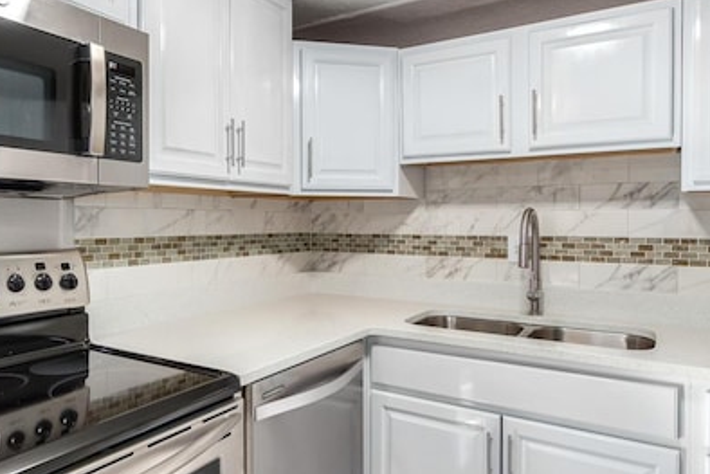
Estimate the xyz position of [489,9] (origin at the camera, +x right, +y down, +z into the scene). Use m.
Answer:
(0.55, -0.95, 2.41)

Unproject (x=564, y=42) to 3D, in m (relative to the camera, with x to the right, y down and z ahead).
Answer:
(0.70, -0.66, 2.00)

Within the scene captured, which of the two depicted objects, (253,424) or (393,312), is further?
(393,312)

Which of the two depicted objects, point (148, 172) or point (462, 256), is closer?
point (148, 172)

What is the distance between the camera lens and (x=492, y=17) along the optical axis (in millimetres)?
2413

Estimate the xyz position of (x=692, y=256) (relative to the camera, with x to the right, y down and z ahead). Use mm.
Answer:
(1164, 65, 2131)

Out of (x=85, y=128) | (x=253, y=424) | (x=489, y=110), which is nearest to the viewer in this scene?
(x=85, y=128)

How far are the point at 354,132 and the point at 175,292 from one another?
3.09 feet

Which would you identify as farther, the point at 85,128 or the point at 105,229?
the point at 105,229

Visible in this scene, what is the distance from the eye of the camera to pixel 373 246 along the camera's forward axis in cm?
272

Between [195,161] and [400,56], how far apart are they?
1040mm

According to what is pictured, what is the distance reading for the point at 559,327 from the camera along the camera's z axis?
2.20 metres

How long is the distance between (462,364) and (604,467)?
1.51 ft

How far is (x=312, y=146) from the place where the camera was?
7.34 ft

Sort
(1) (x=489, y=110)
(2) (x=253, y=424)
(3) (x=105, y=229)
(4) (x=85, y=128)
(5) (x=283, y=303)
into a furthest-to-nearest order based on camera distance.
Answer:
1. (5) (x=283, y=303)
2. (1) (x=489, y=110)
3. (3) (x=105, y=229)
4. (2) (x=253, y=424)
5. (4) (x=85, y=128)

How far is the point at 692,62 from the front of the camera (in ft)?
6.00

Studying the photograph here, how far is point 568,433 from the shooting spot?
1746mm

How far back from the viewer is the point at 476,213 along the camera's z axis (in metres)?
2.49

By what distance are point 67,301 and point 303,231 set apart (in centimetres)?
146

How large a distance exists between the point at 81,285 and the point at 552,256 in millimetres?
1747

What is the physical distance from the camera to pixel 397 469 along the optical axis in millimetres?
1984

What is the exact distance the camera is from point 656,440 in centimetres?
165

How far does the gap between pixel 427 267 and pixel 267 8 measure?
1.29 meters
